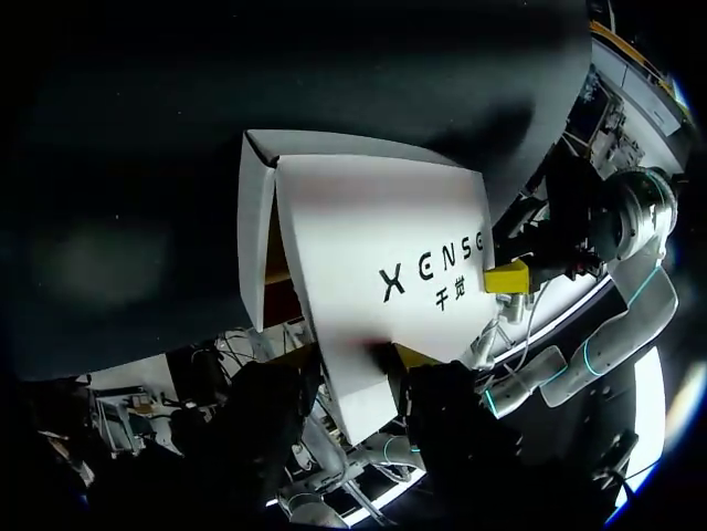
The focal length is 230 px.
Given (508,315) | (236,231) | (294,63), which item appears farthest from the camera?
(508,315)

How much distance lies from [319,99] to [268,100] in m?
0.028

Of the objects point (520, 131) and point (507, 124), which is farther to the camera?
point (520, 131)

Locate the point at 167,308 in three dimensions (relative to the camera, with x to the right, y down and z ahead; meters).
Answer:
(-0.155, 0.040, 0.144)

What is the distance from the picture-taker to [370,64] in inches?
3.82

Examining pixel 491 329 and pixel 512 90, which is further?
pixel 491 329

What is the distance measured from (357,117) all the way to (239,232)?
0.102m

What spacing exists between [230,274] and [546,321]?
17.761 feet

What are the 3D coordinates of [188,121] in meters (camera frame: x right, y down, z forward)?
(-0.076, -0.063, 0.072)

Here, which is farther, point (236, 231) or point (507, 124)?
point (507, 124)

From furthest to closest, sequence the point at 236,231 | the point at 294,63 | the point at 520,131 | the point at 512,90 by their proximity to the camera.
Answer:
the point at 520,131, the point at 512,90, the point at 236,231, the point at 294,63

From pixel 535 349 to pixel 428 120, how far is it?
5856mm

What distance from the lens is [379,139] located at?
144 mm

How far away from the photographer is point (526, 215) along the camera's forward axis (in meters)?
1.021

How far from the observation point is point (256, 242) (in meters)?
0.112

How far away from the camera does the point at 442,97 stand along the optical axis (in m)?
0.141

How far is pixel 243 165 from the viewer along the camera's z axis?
102 millimetres

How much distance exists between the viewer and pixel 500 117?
7.78 inches

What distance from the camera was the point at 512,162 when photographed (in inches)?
12.44

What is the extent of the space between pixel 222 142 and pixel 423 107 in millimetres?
138

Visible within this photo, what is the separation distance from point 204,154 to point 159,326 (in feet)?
0.543

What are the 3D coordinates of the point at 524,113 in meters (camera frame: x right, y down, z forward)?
(0.236, -0.205, 0.213)

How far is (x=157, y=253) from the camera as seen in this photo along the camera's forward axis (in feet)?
0.356
